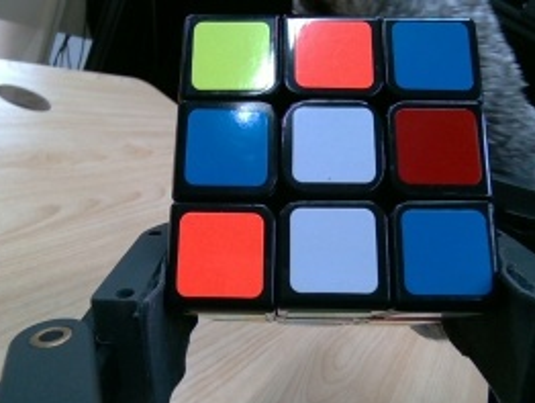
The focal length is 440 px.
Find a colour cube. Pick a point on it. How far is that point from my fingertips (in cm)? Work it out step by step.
Where the fingertips would meet: pixel (313, 270), depth ~ 11.2 cm
Colour cube: pixel (331, 209), depth ~ 8.4 cm
Ahead = object depth - fingertip depth = 8.4 - 11.2 = -2.8 cm
Right of the fingertips ~ 0.1 cm
Down from the fingertips ~ -1.3 cm
Total distance = sqrt(ahead**2 + right**2 + down**2) = sqrt((-2.8)**2 + 0.1**2 + (-1.3)**2) = 3.1 cm
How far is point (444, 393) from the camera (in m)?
0.381
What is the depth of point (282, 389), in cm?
28.6
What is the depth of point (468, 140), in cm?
8.6
